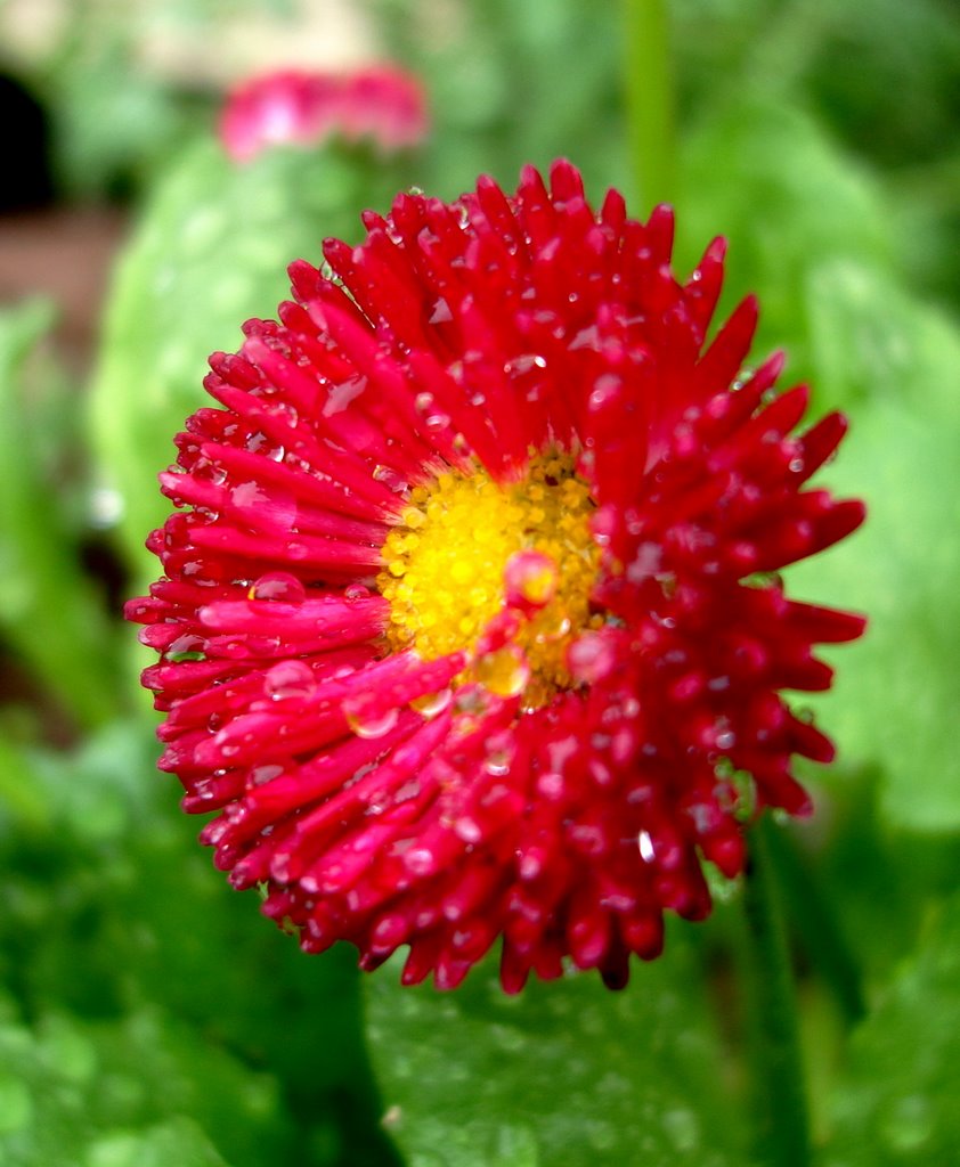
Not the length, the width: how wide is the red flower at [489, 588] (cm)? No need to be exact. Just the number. 4
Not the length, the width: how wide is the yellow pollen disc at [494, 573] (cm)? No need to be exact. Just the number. 1
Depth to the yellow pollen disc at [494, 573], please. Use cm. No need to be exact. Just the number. 9
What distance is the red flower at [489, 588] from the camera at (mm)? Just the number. 89
